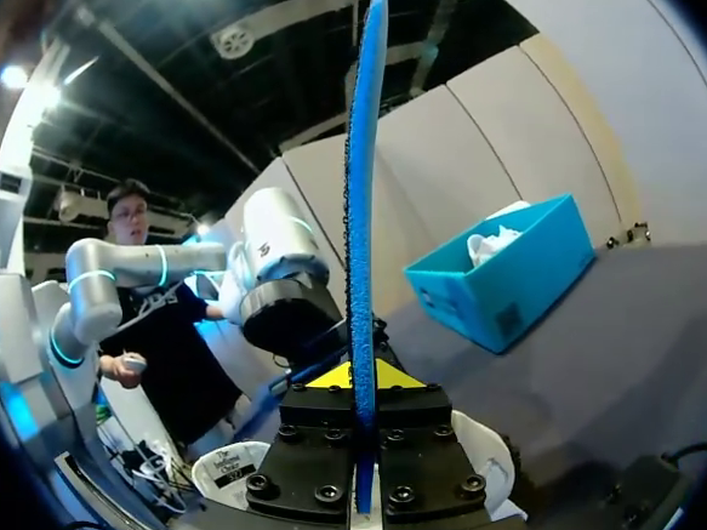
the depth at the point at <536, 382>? approx. 22.2 centimetres
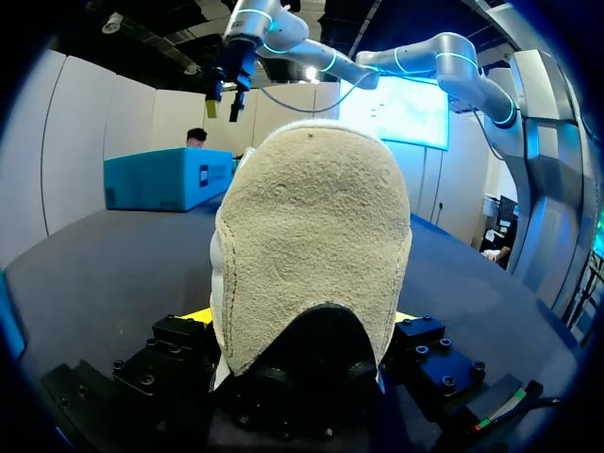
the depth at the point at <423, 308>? approx. 15.6 centimetres
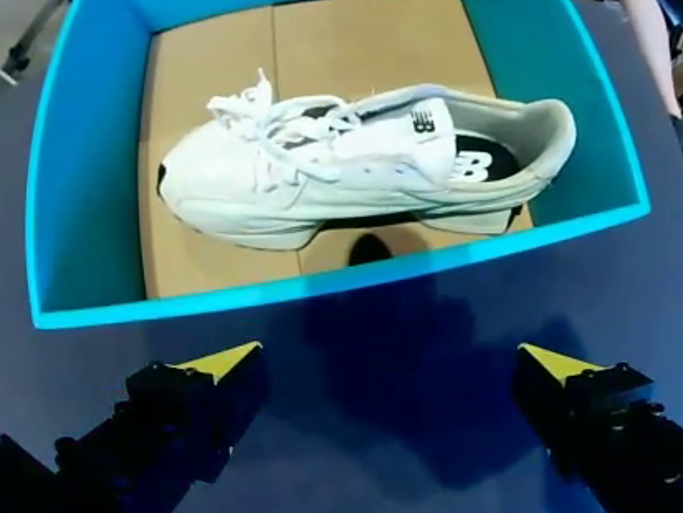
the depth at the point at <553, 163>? approx. 17.5 centimetres
